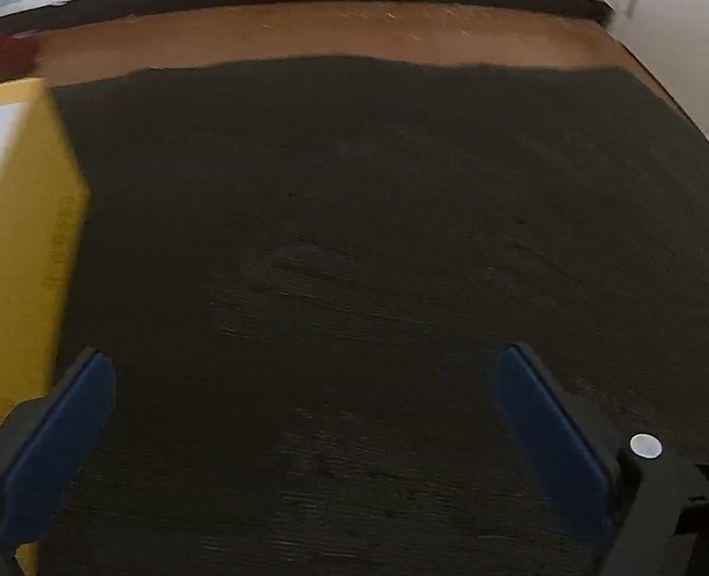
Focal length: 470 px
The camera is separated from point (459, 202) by 13.6in.
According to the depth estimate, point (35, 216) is 9.0in from the camera.
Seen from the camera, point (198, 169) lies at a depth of 13.4in.
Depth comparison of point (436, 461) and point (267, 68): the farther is point (267, 68).
